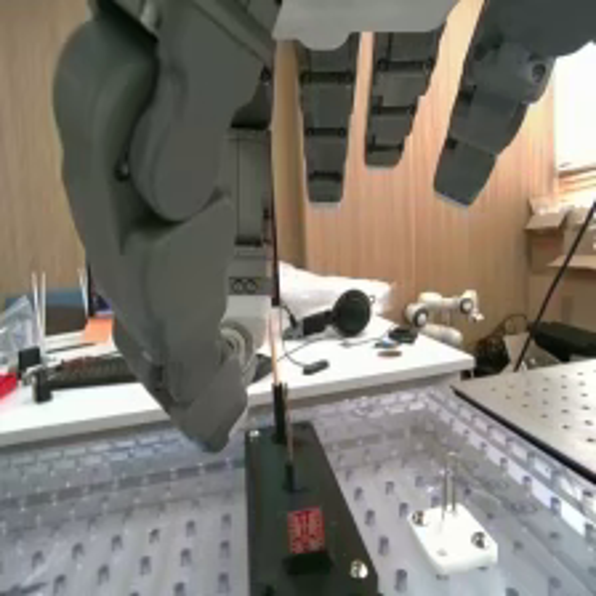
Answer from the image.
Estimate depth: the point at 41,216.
2.426 m
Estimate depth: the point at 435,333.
2.542 m
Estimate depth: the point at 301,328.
1.070 m
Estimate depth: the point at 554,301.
2.788 m
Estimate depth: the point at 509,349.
2.357 m
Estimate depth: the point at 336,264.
2.577 m
